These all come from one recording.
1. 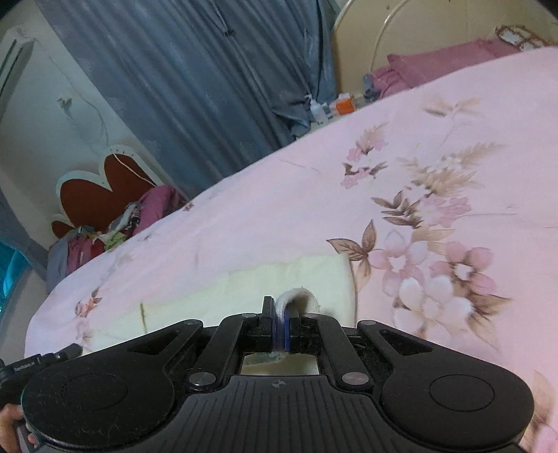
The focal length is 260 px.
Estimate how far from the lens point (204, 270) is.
Somewhere near 30.4 cm.
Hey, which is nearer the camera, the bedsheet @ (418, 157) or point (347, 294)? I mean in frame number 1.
I'd say point (347, 294).
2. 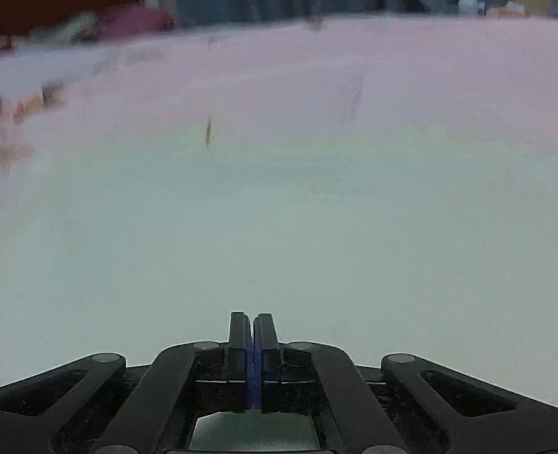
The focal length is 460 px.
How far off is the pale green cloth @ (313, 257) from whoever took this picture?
It's roughly 22.1 cm from the lens.
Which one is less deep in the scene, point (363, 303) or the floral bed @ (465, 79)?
Point (363, 303), it seems.
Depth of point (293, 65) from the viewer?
I'd estimate 36.8 cm.
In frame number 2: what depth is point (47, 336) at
Estimated at 20.4 cm.
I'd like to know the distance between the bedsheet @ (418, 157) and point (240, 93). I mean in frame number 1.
That's roughly 121.0 cm.
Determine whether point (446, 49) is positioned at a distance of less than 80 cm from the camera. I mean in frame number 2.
Yes.
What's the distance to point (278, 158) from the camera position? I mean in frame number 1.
Depth: 38.4 cm.
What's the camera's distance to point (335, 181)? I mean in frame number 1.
28.7 cm.
